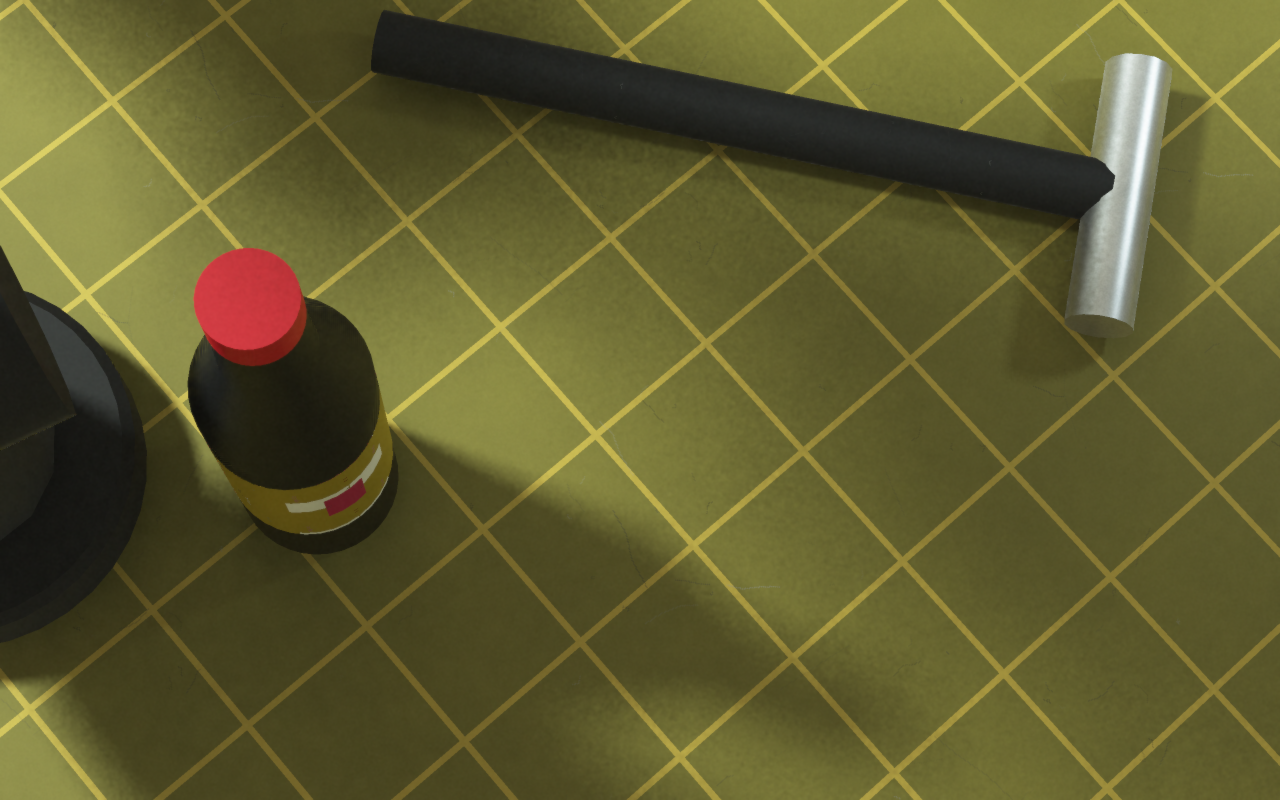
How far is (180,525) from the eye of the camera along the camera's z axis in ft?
2.791

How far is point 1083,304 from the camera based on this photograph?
0.866 m

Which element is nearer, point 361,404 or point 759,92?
point 361,404

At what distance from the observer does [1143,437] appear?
2.881ft

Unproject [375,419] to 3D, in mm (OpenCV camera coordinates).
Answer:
(-87, 6, 742)

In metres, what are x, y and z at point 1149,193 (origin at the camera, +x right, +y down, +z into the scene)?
(0.199, -0.081, 0.880)

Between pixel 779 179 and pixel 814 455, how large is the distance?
0.371 ft

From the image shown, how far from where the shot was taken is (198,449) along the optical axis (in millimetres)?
858

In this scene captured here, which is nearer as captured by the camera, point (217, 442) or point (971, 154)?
point (217, 442)

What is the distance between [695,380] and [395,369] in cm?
11.6

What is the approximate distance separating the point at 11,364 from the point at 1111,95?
452mm

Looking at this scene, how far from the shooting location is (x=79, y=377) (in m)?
0.827

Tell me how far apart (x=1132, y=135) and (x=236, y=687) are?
404 mm

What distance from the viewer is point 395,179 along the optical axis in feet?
2.918

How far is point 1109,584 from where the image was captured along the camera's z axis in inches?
33.97

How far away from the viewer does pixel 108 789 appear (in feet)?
2.707

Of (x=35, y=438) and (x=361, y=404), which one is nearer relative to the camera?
(x=361, y=404)
